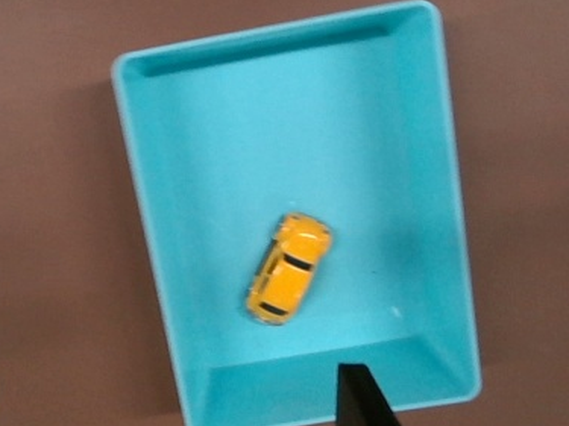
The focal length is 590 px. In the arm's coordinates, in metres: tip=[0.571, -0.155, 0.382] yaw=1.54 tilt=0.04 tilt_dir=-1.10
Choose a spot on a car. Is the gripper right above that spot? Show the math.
Car: pixel (301, 243)
Spot straight below the gripper: (207, 170)
Gap right in the image ≈ 0.085 m
Gap up in the image ≈ -0.063 m
Image right, in the arm's axes = (cos(yaw), sin(yaw)) = (cos(1.54), sin(1.54)) = (0.031, 1.000)
Image up, in the arm's axes = (-sin(yaw), cos(yaw)) = (-1.000, 0.031)
Move = gap right × image right + gap up × image up = 0.085 × (0.031, 1.000) + (-0.063) × (-1.000, 0.031) = (0.066, 0.083) m
Goal = tip + move = (0.571, -0.155) + (0.066, 0.083) = (0.637, -0.072) m
Distance to move = √(0.066² + 0.083²) = 0.106 m
Lined up (within 0.02 m)? 0.106 ≥ 0.02, so no
